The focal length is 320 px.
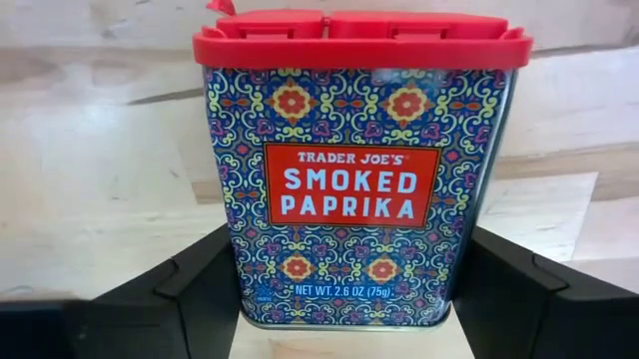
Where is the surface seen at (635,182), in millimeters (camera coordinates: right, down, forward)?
(120, 3, 122)

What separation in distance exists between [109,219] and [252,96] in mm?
120

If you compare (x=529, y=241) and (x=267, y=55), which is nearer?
(x=267, y=55)

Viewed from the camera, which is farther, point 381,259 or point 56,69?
point 56,69

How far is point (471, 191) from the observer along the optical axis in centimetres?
7.1

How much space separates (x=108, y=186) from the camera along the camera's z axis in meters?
0.135

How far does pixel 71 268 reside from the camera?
15.9cm

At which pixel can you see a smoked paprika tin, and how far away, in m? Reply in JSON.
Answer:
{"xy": [343, 189], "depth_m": 0.073}

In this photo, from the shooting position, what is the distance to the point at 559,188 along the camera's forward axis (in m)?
0.125

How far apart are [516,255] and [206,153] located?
0.349 feet

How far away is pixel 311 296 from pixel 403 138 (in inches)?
1.94

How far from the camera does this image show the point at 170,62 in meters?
0.109

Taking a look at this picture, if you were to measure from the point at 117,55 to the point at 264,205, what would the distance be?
8.1cm

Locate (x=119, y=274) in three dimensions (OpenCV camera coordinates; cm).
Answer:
(-9.8, 4.9, 15.9)

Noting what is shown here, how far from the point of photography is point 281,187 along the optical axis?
0.073m

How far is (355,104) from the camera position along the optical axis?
0.062 metres

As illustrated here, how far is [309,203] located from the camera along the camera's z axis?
2.93 inches

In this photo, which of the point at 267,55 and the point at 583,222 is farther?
the point at 583,222
